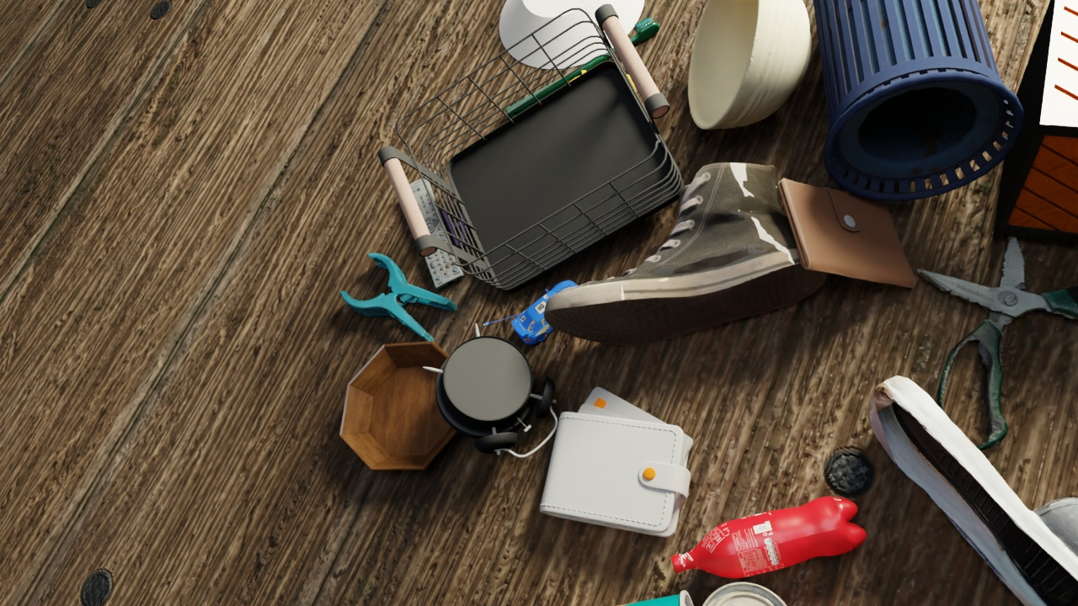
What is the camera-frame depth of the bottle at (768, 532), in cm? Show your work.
Edge pixels: (671, 561), (857, 513)
Actual size across the view ≈ 14.5 cm
Size in pixels = √((857 - 671)² + (561 - 513)²) = 192 px
Focal length ≈ 770 px
Distance = focal length · actual size / size in pixels = 770 · 14.5 / 192 = 58.2 cm
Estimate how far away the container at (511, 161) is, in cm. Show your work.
Edge pixels: (378, 159), (673, 159)
Actual size across the view ≈ 26.9 cm
Size in pixels = 673 - 378 = 295 px
Distance = focal length · actual size / size in pixels = 770 · 26.9 / 295 = 70.2 cm
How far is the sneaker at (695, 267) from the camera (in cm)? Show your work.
Edge pixels: (548, 322), (785, 212)
Actual size across the view ≈ 22.9 cm
Size in pixels = √((785 - 548)² + (322 - 212)²) = 261 px
Distance = focal length · actual size / size in pixels = 770 · 22.9 / 261 = 67.6 cm
